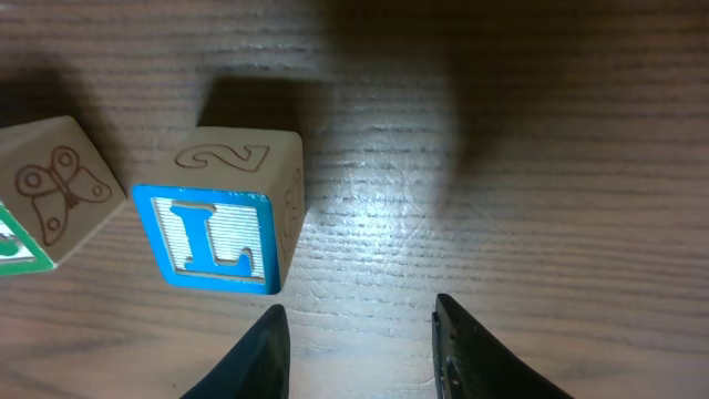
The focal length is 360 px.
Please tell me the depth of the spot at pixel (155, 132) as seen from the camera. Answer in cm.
10.0 centimetres.

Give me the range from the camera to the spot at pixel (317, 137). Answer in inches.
The spot at pixel (317, 137) sits about 3.8 inches away.

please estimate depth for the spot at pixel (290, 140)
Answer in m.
I'd estimate 0.092 metres.

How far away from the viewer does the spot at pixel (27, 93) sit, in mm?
The camera is 97 millimetres from the spot at pixel (27, 93).

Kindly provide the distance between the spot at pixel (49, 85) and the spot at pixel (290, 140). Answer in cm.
About 6.7 centimetres.

